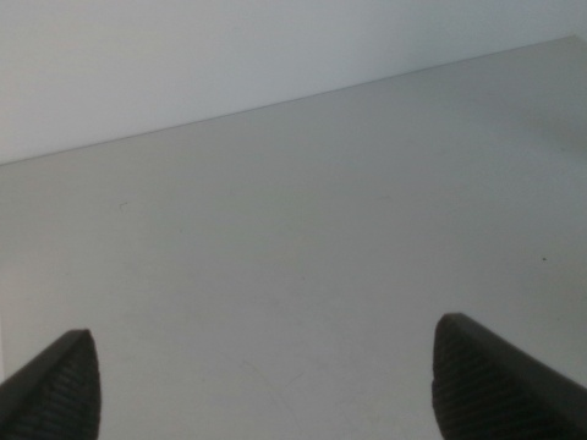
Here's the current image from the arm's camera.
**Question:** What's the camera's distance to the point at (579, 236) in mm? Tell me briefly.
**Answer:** Close to 561 mm.

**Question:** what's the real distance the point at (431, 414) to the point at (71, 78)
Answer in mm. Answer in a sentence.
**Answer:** The distance is about 488 mm.

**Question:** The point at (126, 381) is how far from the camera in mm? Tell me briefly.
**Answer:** Close to 429 mm.

